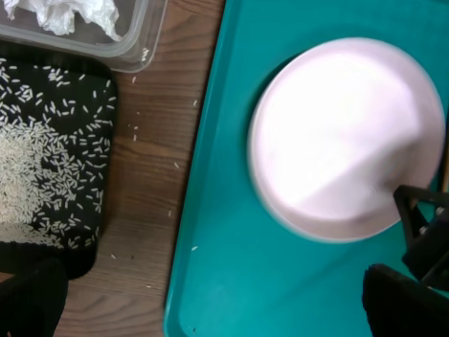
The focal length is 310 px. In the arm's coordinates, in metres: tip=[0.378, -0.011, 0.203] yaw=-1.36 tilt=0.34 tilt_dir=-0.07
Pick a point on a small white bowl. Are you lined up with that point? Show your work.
Small white bowl: at (347, 127)
Going straight down, the gripper lands at: (194, 174)
Error right in the picture ~ 0.149 m
Error up in the picture ~ 0.045 m
Picture right, in the arm's axes = (cos(yaw), sin(yaw)) = (cos(-1.36), sin(-1.36)) = (0.209, -0.978)
Picture up, in the arm's axes = (-sin(yaw), cos(yaw)) = (0.978, 0.209)
Move = error right * picture right + error up * picture up = 0.149 * (0.209, -0.978) + 0.045 * (0.978, 0.209) = (0.075, -0.136) m
Goal = tip + move = (0.378, -0.011) + (0.075, -0.136) = (0.453, -0.147) m
Distance to move = sqrt(0.075**2 + (-0.136)**2) = 0.155 m
Lined up (within 0.02 m)? 0.155 >= 0.02, so no
